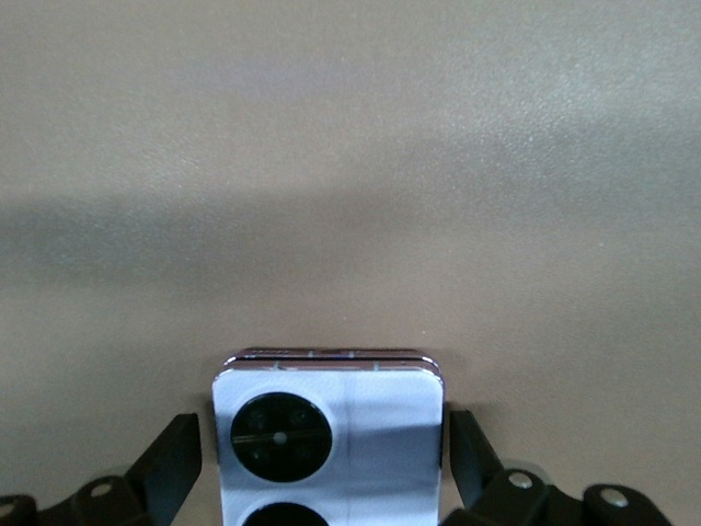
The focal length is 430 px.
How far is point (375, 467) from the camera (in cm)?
13.3
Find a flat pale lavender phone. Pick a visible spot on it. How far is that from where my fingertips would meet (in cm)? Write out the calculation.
Where the fingertips would meet: pixel (325, 419), depth ≈ 16.4 cm
Flat pale lavender phone: pixel (330, 438), depth ≈ 13.0 cm
Forward = object depth - fingertip depth = 13.0 - 16.4 = -3.4 cm
Right of the fingertips ≈ 0.4 cm
Down from the fingertips ≈ -0.6 cm
Total distance = √(forward² + right² + down²) = √((-3.4)² + 0.4² + (-0.6)²) = 3.5 cm
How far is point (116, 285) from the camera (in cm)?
13.9
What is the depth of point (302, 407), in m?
0.129
